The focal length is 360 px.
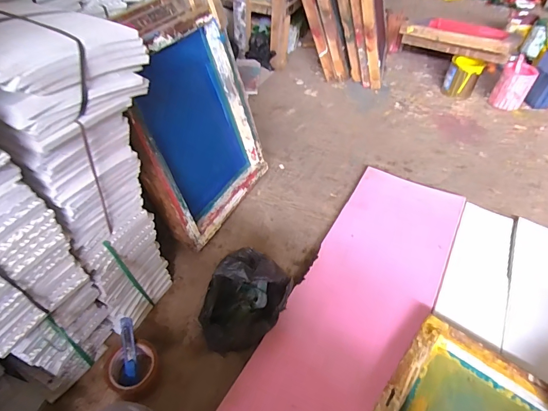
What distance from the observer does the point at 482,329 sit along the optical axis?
0.76 m

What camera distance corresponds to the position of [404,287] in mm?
825

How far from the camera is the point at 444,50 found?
1.32 meters

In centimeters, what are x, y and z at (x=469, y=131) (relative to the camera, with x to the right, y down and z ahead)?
(63.1, -24.1, 123.2)

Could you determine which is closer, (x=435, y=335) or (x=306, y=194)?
(x=435, y=335)

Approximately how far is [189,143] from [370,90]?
82.1 centimetres

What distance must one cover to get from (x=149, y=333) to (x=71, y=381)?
155 mm

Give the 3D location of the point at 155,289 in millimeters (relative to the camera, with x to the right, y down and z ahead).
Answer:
(-261, 184, 772)

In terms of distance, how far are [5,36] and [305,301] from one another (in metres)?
0.67

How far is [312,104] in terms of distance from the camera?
131.4cm

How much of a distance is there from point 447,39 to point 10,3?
1275mm

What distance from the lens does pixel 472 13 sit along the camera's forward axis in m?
1.88

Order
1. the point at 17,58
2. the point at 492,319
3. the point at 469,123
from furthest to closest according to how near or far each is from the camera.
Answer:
1. the point at 469,123
2. the point at 492,319
3. the point at 17,58

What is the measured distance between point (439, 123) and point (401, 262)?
2.035 feet

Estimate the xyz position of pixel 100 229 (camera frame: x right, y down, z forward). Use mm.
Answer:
(-291, 40, 583)

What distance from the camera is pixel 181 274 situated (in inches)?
32.71

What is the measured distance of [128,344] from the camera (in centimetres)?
65.9

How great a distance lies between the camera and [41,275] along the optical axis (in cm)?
48.9

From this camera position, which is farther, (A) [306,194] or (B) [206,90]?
(A) [306,194]

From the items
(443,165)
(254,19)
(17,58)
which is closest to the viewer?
(17,58)

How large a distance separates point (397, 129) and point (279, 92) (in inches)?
17.49

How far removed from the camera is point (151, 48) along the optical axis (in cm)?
67.0

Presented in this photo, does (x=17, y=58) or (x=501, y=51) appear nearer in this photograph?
(x=17, y=58)
